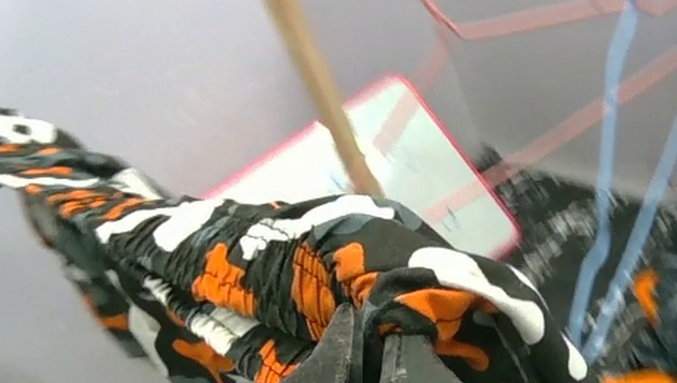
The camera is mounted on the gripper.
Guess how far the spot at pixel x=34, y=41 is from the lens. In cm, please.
76.0
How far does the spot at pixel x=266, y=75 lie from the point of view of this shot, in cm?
91.4
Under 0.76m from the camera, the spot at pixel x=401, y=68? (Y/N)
N
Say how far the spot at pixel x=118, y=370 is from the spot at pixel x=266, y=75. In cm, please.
45.6
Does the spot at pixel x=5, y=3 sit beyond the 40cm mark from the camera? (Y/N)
Y
